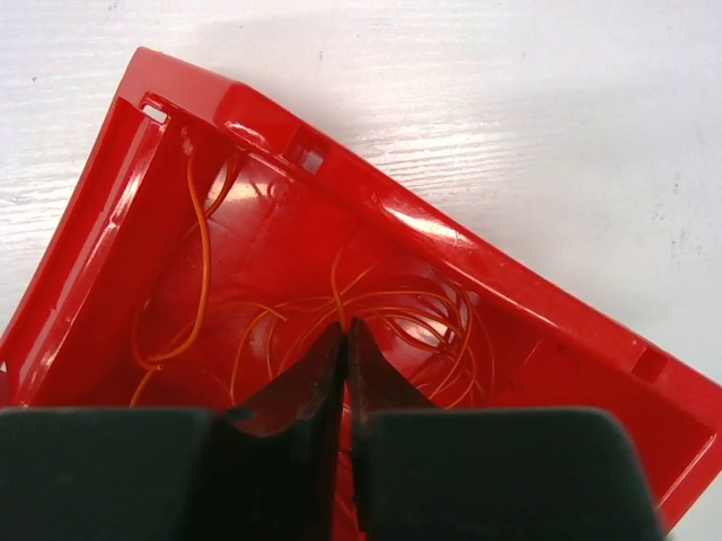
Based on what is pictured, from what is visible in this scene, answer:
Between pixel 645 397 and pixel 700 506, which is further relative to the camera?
pixel 700 506

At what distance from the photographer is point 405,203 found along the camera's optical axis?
0.310ft

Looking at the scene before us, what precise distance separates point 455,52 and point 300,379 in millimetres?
132

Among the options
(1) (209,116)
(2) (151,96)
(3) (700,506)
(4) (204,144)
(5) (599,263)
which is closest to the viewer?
(1) (209,116)

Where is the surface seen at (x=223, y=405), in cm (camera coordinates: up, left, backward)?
(-5.2, 5.5, -17.4)

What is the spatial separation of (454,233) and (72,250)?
10.6 cm

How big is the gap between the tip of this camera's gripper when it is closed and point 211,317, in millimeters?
55

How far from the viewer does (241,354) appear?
17.1cm

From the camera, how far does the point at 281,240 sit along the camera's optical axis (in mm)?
164

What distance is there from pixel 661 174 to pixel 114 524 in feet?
0.70

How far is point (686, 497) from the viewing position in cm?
11.0

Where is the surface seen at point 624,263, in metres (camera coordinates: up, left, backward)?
(0.004, -0.111, -0.187)

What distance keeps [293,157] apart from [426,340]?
108mm

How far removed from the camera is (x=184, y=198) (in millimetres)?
144

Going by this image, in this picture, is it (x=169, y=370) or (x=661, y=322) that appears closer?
(x=169, y=370)

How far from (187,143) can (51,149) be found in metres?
0.06

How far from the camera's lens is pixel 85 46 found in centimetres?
14.8

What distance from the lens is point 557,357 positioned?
0.16 meters

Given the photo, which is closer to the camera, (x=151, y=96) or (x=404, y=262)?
(x=151, y=96)

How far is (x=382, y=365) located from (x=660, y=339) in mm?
161

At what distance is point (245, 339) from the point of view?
0.553 ft

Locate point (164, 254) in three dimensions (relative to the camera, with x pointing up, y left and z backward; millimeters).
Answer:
(7, 69, -153)

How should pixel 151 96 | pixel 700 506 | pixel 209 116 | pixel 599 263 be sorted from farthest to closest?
pixel 700 506
pixel 599 263
pixel 151 96
pixel 209 116

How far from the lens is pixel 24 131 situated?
15.1cm

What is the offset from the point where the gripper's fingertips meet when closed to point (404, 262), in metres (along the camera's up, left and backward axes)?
(0.024, -0.021, -0.021)

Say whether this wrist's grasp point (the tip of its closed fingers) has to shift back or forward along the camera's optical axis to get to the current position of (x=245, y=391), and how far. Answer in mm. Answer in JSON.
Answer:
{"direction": "forward", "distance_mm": 25}

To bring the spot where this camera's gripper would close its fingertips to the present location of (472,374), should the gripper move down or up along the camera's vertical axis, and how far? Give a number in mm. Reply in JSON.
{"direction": "down", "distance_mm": 22}
